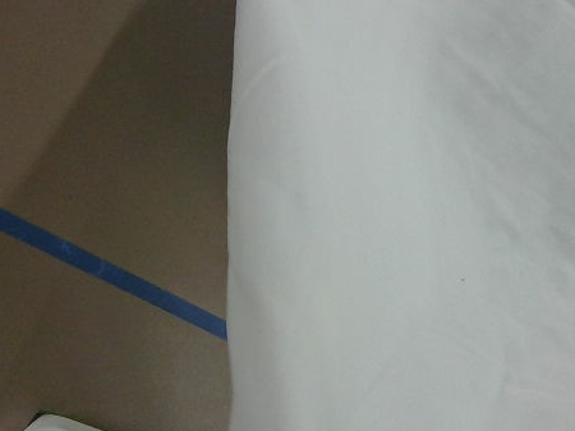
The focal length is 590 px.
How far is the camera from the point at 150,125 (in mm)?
298

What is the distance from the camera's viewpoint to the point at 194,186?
1.020ft

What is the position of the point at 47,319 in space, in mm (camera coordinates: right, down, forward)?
(-123, 53, 300)

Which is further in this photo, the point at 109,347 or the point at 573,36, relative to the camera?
the point at 573,36

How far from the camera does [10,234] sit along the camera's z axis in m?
0.286

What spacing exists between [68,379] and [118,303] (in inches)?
1.88

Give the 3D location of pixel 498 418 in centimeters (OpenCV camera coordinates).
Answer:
(12.7, 12.3, 36.6)

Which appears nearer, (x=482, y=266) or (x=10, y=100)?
(x=10, y=100)

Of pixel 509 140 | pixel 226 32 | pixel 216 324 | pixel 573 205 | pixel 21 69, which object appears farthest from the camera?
pixel 573 205

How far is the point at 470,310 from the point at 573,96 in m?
0.143

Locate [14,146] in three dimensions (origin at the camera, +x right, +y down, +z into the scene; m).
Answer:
(-0.131, -0.033, 0.280)

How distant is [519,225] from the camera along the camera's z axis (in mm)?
373

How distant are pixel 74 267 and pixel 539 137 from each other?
277 mm

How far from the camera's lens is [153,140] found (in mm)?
300

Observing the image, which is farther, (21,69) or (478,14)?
(478,14)

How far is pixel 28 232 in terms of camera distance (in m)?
0.288

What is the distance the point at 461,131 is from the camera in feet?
1.139

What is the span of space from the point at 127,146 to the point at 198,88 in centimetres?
4.7

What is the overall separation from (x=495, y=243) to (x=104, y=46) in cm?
25.3

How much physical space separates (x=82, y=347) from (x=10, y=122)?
0.120 m

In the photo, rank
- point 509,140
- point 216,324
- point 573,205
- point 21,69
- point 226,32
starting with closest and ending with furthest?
point 21,69, point 226,32, point 216,324, point 509,140, point 573,205

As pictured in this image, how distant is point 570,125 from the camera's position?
36.7cm

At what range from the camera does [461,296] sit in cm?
36.6
